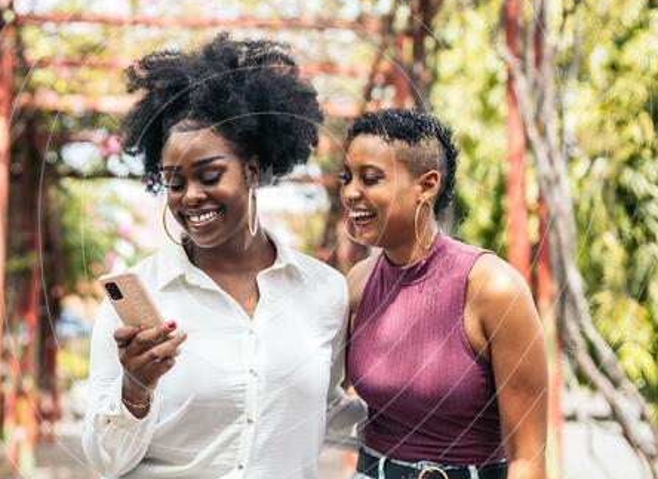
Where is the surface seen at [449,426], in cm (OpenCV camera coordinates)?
(19, 29, 189)

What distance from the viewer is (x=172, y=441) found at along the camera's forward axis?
1.89 metres

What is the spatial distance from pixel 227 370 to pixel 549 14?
181cm

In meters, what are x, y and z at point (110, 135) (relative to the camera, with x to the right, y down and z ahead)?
(-0.57, -0.27, 3.17)

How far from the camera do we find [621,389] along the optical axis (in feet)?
11.9

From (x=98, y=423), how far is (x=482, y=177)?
3.12 metres

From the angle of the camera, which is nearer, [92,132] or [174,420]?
[174,420]

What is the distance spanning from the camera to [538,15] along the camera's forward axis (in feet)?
11.7

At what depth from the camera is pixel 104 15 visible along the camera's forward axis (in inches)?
149

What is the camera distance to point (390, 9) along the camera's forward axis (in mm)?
4503

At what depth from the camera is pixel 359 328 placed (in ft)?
6.64

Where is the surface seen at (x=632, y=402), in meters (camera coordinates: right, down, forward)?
(0.99, 0.53, 4.06)

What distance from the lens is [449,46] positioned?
4743 millimetres

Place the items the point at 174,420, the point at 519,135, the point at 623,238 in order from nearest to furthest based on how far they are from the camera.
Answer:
the point at 174,420
the point at 519,135
the point at 623,238

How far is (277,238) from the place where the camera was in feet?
6.65

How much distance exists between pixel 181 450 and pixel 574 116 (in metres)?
2.46

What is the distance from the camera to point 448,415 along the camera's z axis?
188 centimetres

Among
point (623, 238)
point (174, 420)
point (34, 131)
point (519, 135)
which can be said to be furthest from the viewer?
point (34, 131)

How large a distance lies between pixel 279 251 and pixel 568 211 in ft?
4.71

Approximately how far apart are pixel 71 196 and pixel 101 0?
10.9 ft

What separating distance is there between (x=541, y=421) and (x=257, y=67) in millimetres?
753

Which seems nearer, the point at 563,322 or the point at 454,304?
the point at 454,304

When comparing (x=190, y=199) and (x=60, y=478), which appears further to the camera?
(x=60, y=478)
